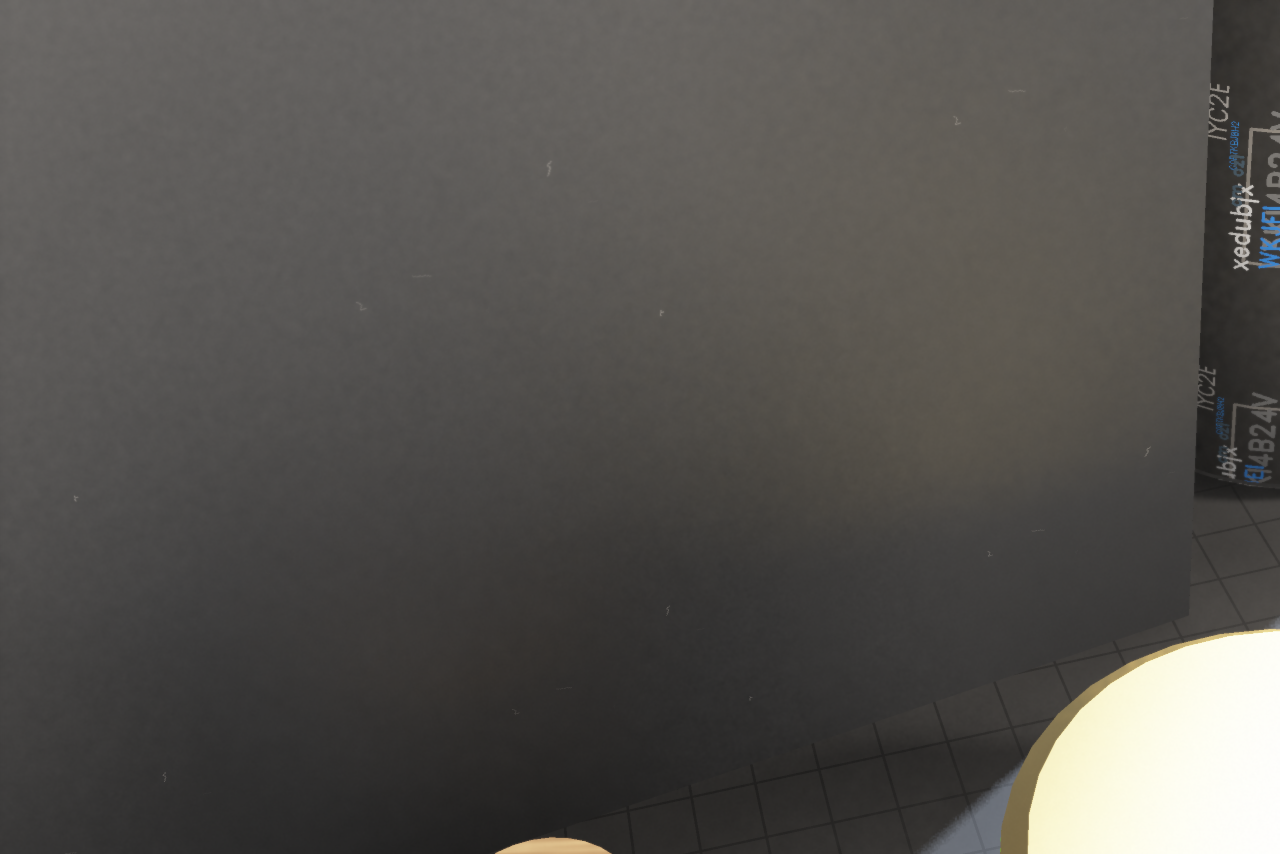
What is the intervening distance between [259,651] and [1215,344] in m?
0.175

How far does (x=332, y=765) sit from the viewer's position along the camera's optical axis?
25.4 centimetres

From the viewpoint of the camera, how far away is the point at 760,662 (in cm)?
26.5

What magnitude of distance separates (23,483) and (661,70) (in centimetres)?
9.9

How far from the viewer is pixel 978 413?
0.799 ft

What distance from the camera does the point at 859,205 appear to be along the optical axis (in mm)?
215

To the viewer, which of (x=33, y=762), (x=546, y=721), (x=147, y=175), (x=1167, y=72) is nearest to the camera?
(x=147, y=175)

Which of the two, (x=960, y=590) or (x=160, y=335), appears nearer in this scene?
(x=160, y=335)

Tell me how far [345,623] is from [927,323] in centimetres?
9.7

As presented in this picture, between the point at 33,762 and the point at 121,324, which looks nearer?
the point at 121,324

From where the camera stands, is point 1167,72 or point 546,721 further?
point 546,721

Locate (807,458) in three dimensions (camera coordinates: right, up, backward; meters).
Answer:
(0.025, -0.005, -0.240)

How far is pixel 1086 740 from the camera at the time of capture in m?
0.228

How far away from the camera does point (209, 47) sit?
180 mm

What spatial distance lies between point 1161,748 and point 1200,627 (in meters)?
0.065

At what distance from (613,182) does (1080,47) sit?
2.54 inches

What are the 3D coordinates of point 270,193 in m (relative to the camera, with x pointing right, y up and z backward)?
(-0.045, 0.028, -0.192)

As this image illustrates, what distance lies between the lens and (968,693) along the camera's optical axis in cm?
28.2

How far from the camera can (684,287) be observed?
21.6 cm

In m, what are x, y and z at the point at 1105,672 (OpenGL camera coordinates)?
(0.082, -0.043, -0.280)

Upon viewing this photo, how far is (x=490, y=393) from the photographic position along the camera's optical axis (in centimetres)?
21.8

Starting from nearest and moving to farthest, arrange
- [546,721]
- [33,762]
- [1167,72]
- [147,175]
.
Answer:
[147,175]
[1167,72]
[33,762]
[546,721]

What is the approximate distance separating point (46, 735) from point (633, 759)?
0.312 feet
